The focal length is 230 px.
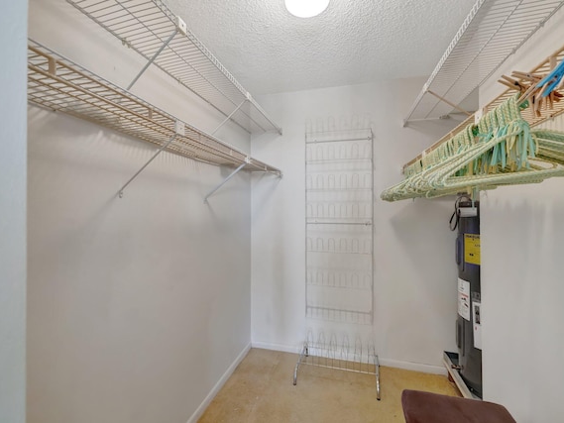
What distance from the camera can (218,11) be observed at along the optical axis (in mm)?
1309

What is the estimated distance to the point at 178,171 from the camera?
1491 millimetres

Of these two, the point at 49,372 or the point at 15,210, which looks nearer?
the point at 15,210

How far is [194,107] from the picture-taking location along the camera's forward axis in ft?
5.40

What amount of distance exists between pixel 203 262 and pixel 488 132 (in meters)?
1.74

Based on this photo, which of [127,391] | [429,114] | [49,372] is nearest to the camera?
[49,372]

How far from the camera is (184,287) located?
1536mm

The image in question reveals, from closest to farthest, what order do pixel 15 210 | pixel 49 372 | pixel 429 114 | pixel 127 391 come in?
1. pixel 15 210
2. pixel 49 372
3. pixel 127 391
4. pixel 429 114

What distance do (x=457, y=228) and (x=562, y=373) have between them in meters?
1.32

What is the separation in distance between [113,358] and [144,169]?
93 centimetres

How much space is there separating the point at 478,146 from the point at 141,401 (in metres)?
1.88

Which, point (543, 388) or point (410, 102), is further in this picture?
point (410, 102)

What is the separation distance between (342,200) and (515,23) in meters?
1.51

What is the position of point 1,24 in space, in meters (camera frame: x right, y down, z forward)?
(-0.45, -0.30, 0.36)

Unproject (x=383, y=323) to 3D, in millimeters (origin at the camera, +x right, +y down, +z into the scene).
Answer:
(973, 1080, 2203)

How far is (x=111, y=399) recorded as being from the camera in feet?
3.46

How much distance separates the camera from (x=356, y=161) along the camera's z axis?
224 cm

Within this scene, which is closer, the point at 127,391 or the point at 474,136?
the point at 474,136

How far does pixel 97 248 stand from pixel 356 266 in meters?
2.03

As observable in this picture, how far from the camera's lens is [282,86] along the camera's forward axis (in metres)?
2.24

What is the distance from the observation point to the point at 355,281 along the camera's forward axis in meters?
2.25

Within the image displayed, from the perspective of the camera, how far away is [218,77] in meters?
1.55

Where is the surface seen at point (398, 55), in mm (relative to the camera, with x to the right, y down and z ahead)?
(904, -1205, 1769)
